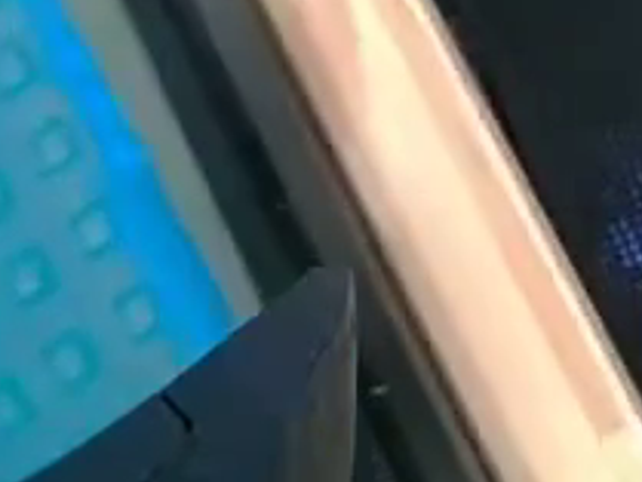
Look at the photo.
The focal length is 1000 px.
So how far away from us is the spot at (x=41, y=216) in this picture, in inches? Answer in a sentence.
Measured from the camera, the spot at (x=41, y=216) is 8.0 in away.

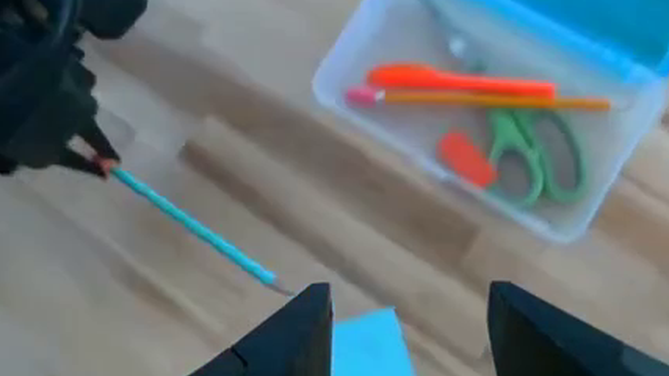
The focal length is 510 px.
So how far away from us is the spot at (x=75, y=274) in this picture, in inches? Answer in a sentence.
Measured from the camera, the spot at (x=75, y=274) is 16.2 in away.

